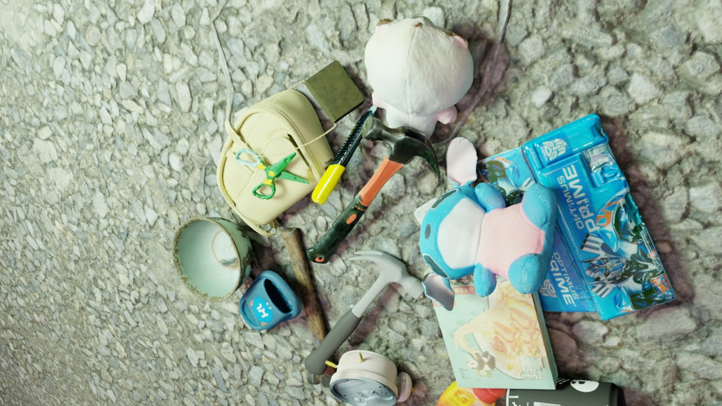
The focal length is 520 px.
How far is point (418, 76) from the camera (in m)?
0.616
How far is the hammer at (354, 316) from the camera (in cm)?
89.6
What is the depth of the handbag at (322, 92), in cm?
74.5
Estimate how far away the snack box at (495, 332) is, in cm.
73.6
